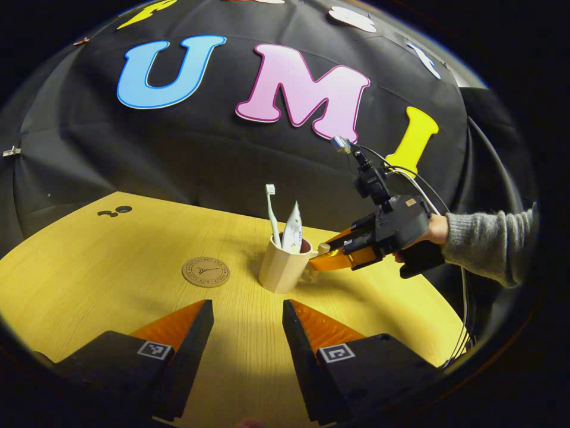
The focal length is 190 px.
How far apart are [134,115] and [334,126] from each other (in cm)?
58.4

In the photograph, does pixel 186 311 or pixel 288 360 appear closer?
pixel 186 311

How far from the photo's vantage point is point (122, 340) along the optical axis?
0.05 metres

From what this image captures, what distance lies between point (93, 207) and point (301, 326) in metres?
0.64

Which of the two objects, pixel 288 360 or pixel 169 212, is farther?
pixel 169 212

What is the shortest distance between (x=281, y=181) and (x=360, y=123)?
1.062ft

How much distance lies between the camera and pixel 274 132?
1.544 ft

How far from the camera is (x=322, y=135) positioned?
0.49 metres

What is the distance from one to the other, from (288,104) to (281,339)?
57.0cm

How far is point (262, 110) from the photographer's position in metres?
0.43

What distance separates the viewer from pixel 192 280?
10.77 inches

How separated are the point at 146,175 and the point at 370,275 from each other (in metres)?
0.73

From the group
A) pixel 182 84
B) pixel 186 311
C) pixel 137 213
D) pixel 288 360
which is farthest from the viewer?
pixel 137 213

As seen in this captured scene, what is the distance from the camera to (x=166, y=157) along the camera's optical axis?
0.45 meters

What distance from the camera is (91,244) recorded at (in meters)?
0.24

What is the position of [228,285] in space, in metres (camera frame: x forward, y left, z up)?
(0.294, 0.094, -0.140)

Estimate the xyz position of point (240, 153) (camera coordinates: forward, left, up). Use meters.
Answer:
(0.490, 0.118, 0.190)

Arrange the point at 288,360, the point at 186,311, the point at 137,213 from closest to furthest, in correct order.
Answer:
the point at 186,311 → the point at 288,360 → the point at 137,213

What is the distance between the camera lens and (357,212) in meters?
0.64

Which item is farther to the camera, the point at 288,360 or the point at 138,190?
the point at 138,190

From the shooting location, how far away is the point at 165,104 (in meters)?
0.36

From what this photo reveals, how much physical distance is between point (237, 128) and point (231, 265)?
388 millimetres

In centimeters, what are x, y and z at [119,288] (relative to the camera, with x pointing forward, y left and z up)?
(18.9, 25.2, -13.3)
